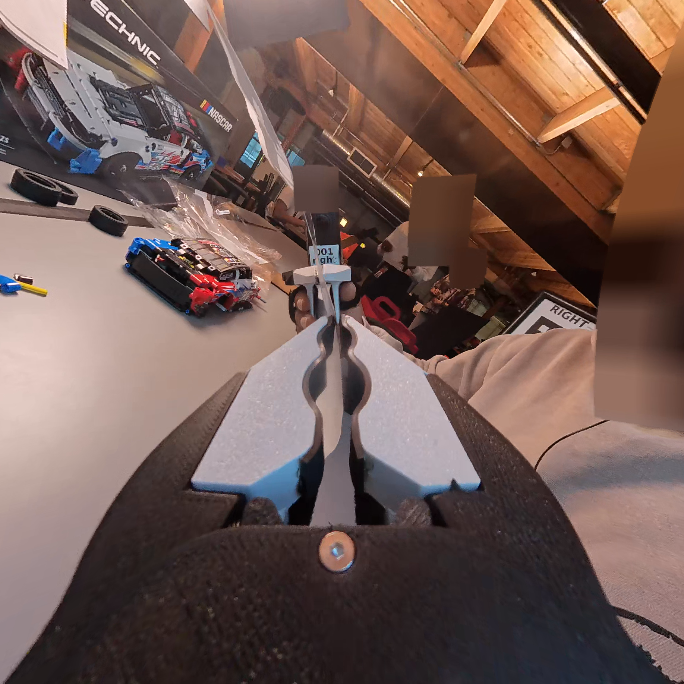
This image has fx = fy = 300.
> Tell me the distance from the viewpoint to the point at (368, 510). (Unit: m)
about 0.279m
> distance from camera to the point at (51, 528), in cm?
about 14.1cm
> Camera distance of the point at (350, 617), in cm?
about 4.3cm
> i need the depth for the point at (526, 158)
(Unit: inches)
about 143.1in
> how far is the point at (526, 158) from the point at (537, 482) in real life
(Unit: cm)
about 471.0cm
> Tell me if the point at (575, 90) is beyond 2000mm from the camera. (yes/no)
yes
